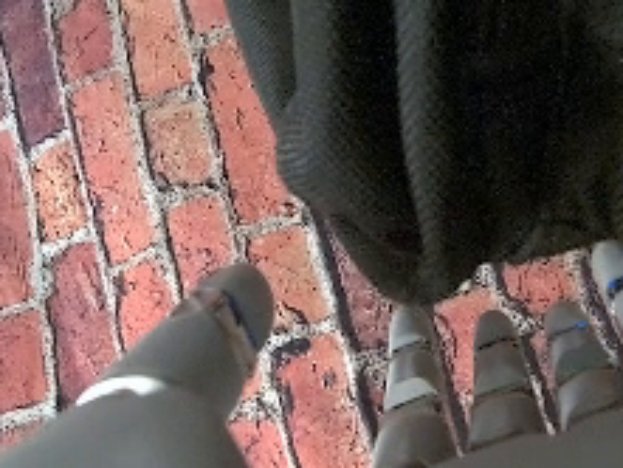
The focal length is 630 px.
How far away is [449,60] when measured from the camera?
88mm

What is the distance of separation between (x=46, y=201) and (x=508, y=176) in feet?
2.12

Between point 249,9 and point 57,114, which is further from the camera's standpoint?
point 57,114

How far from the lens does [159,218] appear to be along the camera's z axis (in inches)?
24.62

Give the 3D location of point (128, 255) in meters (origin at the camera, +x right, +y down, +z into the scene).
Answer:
(-0.166, 0.021, 0.628)

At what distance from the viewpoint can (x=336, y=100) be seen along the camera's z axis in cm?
9.7

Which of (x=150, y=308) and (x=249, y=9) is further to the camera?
(x=150, y=308)

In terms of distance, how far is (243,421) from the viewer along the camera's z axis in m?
0.55

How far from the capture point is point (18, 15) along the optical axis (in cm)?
75.8

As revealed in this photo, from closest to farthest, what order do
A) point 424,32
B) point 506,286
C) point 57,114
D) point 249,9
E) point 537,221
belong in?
point 424,32, point 537,221, point 249,9, point 506,286, point 57,114

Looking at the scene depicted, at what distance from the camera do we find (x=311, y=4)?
92 millimetres

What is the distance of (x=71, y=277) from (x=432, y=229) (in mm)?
597

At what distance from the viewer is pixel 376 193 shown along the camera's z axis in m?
0.10

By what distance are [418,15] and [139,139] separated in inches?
23.69

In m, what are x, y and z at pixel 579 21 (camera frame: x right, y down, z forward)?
(0.038, -0.028, 0.086)

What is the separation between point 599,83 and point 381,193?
0.122 feet

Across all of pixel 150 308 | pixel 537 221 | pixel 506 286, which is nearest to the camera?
pixel 537 221

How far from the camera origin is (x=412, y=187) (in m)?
0.10

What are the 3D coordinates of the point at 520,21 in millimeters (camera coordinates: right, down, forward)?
(30, -28, 88)

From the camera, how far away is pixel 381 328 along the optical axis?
52.9 cm

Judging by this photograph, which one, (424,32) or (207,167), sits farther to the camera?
(207,167)
